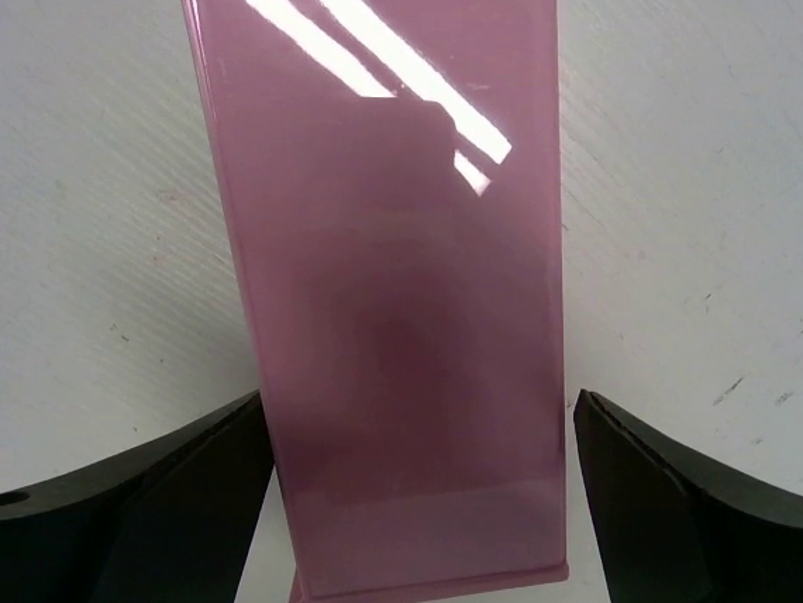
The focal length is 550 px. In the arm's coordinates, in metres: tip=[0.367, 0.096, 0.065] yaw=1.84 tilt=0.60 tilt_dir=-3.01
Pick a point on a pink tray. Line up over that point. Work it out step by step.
Pink tray: pixel (383, 126)
Spot straight below the gripper: (427, 403)
Error right in the picture ≈ -0.009 m
Error up in the picture ≈ 0.069 m
Picture right, in the arm's axes = (cos(yaw), sin(yaw)) = (cos(1.84), sin(1.84)) = (-0.266, 0.964)
Picture up, in the arm's axes = (-sin(yaw), cos(yaw)) = (-0.964, -0.266)
Move = error right × picture right + error up × picture up = -0.009 × (-0.266, 0.964) + 0.069 × (-0.964, -0.266) = (-0.064, -0.027) m
Goal = tip + move = (0.367, 0.096) + (-0.064, -0.027) = (0.303, 0.069) m
Length of the move = √((-0.064)² + (-0.027)²) = 0.069 m
Lined up before the move (within 0.02 m)? 0.069 ≥ 0.02, so no
